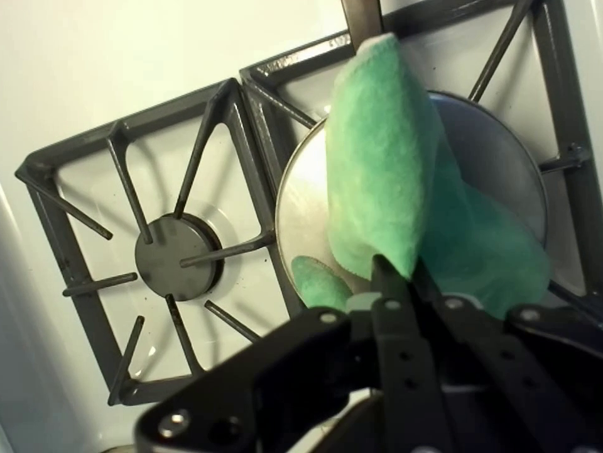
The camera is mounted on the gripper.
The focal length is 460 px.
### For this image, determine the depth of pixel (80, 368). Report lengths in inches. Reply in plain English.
About 19.4 in.

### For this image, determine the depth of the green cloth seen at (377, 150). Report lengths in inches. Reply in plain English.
About 5.8 in.

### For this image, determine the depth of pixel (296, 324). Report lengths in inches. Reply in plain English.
About 4.6 in.

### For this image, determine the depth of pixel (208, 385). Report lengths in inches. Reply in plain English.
About 3.8 in.

